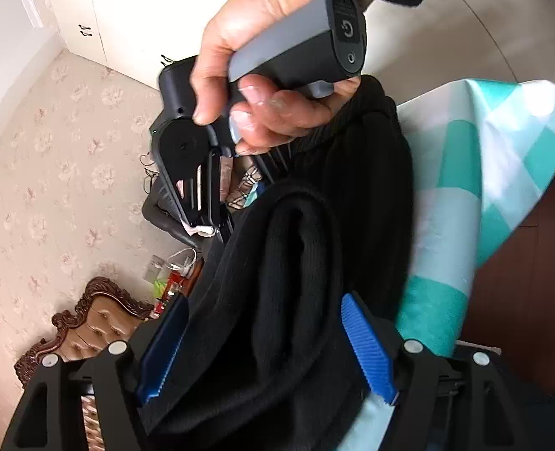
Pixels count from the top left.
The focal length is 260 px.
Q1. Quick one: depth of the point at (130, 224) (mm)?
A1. Around 1427 mm

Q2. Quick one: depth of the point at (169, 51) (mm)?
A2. Around 1059 mm

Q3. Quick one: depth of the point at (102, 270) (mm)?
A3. Around 1335 mm

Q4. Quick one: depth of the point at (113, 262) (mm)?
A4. Around 1369 mm

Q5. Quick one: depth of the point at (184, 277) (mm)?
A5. Around 1300 mm

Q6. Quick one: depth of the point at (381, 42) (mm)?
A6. Around 656 mm

